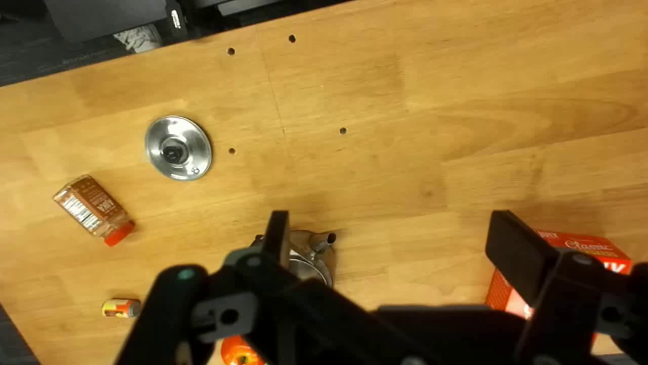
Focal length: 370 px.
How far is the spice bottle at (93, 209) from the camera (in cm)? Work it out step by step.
Real size ≈ 10.7 cm
Opposite edges: (68, 183), (122, 238)
Apparent size = √((122 − 68)² + (238 − 183)²) = 77 px
Distance from the camera = focal length × real size ÷ apparent size = 370 × 10.7 ÷ 77 = 51.4 cm
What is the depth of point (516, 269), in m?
0.14
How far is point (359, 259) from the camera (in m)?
0.57
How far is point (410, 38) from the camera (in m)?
0.45
